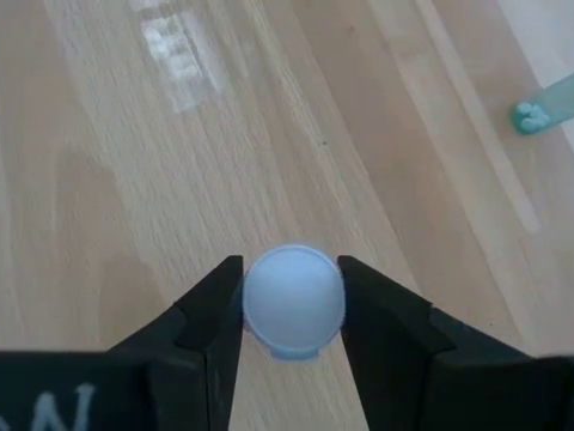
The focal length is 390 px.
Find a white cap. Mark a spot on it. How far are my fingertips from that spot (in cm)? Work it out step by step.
Where the fingertips would meet: at (291, 280), depth ~ 10.9 cm
White cap: at (293, 299), depth ~ 9.5 cm
Ahead = object depth - fingertip depth = 9.5 - 10.9 = -1.4 cm
Right of the fingertips ~ -0.1 cm
Down from the fingertips ~ 0.3 cm
Straight-line distance = sqrt(ahead**2 + right**2 + down**2) = sqrt((-1.4)**2 + (-0.1)**2 + 0.3**2) = 1.4 cm
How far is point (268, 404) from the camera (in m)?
0.152
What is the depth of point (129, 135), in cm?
16.4
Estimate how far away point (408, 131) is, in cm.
23.4
